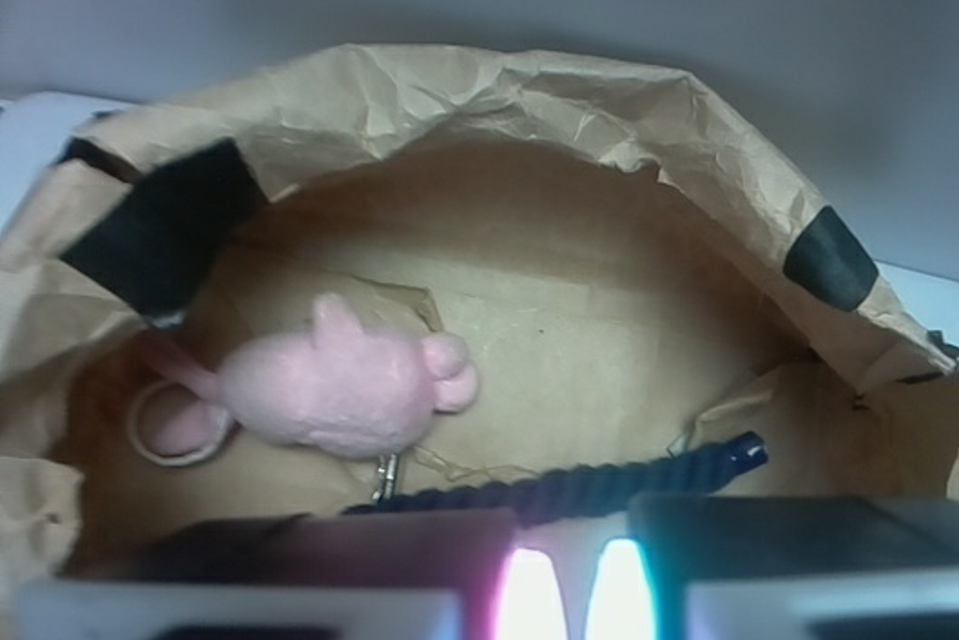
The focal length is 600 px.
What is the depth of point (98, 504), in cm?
18.8
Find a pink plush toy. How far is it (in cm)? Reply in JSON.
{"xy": [345, 388], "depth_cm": 17.4}
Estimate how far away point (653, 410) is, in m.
0.22
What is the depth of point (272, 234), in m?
0.20
